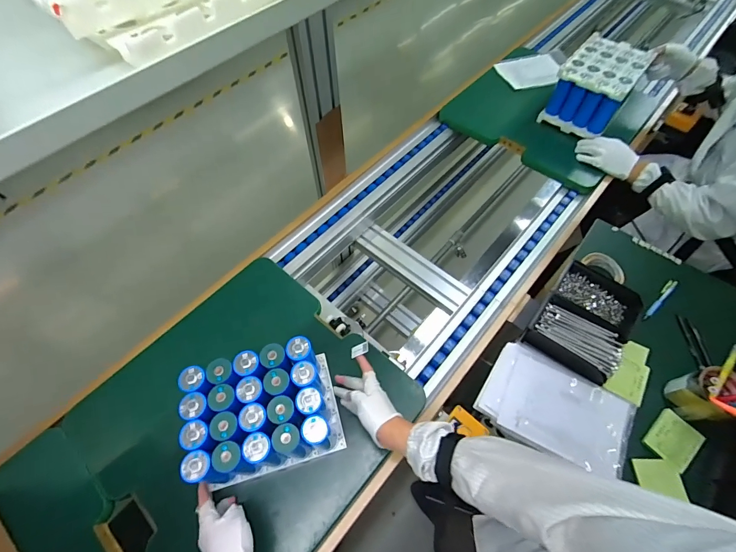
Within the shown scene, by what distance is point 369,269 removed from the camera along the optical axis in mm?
1348

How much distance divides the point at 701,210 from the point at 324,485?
41.85 inches

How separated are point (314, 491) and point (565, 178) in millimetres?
1002

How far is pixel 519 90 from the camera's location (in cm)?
121.0

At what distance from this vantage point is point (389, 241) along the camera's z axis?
1.073 meters

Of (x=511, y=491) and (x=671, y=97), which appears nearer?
(x=511, y=491)

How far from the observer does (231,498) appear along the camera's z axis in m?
0.603

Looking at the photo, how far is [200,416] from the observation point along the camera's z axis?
54.2 cm

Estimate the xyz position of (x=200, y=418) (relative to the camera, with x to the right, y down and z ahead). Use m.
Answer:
(-0.249, 0.213, 0.539)

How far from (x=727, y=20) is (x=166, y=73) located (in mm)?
2802

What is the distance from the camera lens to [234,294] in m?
0.818

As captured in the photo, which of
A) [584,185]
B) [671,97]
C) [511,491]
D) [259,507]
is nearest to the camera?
[511,491]

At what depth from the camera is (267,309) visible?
2.620ft

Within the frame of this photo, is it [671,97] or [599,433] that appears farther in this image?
[671,97]

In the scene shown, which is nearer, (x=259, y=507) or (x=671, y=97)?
(x=259, y=507)

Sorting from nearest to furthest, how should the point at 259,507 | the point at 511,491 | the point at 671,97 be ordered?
the point at 511,491 → the point at 259,507 → the point at 671,97

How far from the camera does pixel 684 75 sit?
1108 mm

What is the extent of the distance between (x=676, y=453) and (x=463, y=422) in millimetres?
388

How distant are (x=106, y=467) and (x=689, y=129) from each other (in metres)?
1.837

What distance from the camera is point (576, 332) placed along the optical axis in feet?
2.413

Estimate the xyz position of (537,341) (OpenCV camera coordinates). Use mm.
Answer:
(352, 136, 751)

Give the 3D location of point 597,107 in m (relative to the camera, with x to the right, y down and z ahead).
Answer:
(0.645, -0.474, 1.018)

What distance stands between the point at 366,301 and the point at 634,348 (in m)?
0.839
